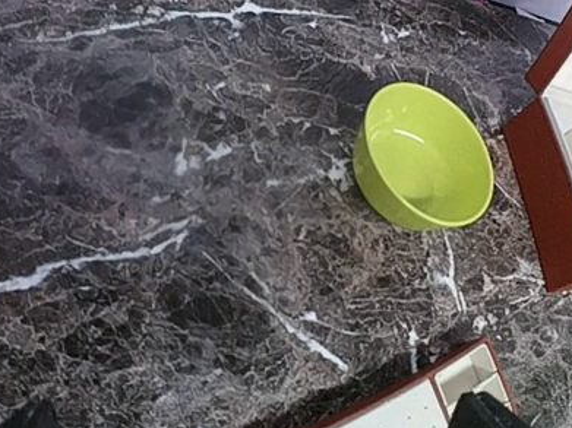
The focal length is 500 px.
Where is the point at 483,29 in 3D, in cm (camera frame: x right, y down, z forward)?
(23.8, -21.3, 53.8)

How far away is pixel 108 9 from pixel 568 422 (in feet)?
1.664

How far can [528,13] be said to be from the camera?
0.652m

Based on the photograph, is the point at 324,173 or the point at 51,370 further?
the point at 324,173

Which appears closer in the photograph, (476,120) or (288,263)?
(288,263)

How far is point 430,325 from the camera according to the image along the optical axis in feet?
1.135

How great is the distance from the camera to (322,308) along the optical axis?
0.319m

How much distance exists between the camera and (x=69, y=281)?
0.264 m

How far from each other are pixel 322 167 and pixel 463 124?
0.116 meters

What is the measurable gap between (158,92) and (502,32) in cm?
44.2

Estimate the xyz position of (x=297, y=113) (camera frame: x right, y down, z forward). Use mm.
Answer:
(9, -76, 374)

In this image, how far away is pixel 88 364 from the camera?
0.251 m

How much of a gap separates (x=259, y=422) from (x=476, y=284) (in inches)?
8.04

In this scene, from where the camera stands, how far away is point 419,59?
1.512ft

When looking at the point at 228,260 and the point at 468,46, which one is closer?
the point at 228,260

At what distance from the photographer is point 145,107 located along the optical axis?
0.326m

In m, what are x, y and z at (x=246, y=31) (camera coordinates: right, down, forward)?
(-0.031, -0.148, 0.389)

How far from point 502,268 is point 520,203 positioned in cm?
7.7

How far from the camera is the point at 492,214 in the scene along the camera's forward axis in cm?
41.6

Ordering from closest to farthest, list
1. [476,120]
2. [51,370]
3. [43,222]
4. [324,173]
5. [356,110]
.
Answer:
[51,370]
[43,222]
[324,173]
[356,110]
[476,120]

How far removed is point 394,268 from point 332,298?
0.056 meters

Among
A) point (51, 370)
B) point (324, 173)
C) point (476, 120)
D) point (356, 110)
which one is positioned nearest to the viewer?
point (51, 370)

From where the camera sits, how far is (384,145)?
0.376 m
